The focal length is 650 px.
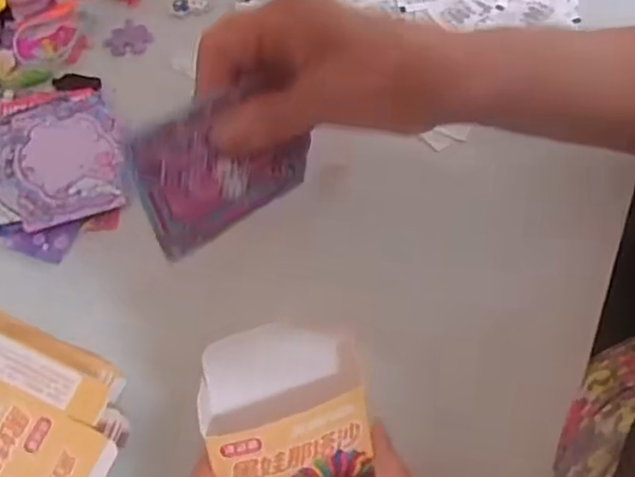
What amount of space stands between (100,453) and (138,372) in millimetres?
70

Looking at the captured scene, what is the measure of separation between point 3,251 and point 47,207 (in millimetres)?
36

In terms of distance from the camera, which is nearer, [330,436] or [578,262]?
[330,436]

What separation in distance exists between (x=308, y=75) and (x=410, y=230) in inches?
6.17

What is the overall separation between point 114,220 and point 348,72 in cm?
18.2

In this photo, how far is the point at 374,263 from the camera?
0.409 metres

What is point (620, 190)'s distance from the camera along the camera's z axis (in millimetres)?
366

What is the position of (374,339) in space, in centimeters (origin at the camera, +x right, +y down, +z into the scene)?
(3.6, 6.3, 40.8)

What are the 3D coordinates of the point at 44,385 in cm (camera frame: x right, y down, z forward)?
(-12.4, 6.7, 29.2)

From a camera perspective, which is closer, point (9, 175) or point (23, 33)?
point (9, 175)

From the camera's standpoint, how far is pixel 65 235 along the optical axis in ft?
1.234

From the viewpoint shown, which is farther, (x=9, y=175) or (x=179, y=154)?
(x=9, y=175)

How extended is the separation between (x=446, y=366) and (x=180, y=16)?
0.959 feet

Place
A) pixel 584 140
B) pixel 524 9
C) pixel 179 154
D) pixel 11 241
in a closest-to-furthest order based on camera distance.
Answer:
pixel 179 154
pixel 584 140
pixel 11 241
pixel 524 9

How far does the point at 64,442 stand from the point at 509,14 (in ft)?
1.219

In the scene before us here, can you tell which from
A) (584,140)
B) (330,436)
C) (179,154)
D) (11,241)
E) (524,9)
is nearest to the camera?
(330,436)

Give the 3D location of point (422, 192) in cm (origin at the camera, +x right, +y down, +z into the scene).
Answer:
(6.4, -2.8, 39.7)

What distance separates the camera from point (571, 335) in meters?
0.383

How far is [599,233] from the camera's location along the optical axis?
0.376 metres

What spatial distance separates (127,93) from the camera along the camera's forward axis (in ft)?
1.362

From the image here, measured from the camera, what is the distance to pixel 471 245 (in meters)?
0.399

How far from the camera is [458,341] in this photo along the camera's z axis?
1.312ft

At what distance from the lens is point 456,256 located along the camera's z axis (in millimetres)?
401
